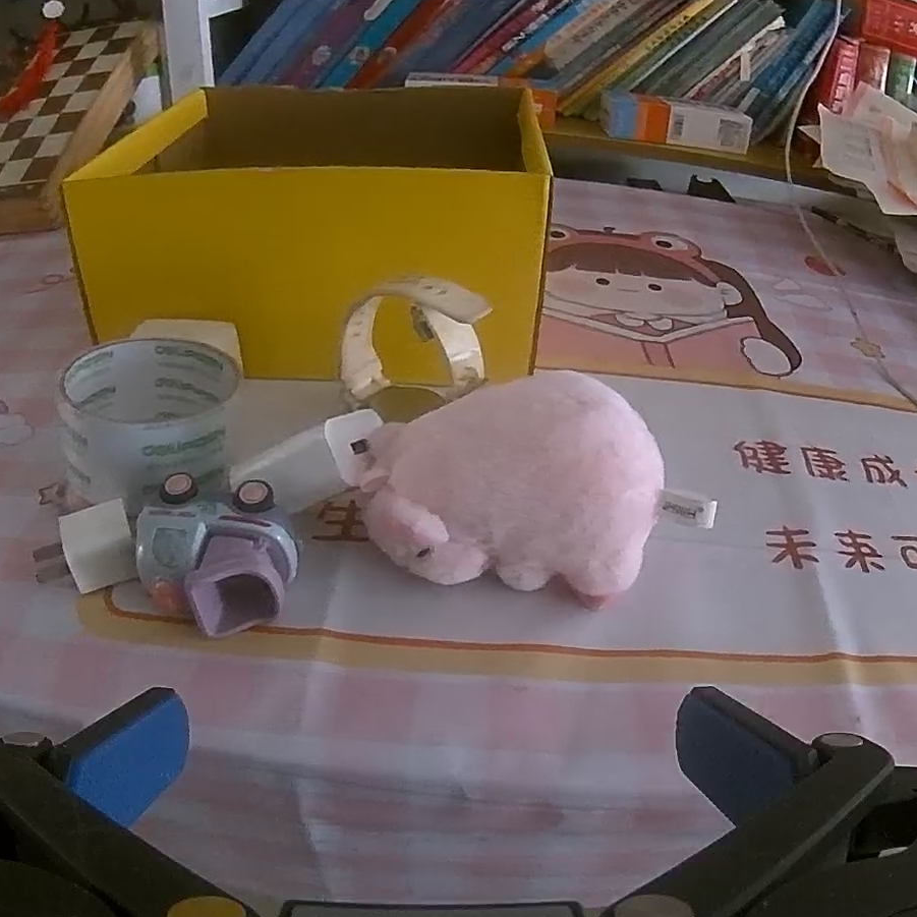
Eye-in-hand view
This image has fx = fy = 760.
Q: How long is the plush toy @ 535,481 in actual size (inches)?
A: 4.1in
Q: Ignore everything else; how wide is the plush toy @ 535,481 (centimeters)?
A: 7.2cm
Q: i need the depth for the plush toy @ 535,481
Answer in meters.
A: 0.251m
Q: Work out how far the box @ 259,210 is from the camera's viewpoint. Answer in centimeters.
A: 33.1cm
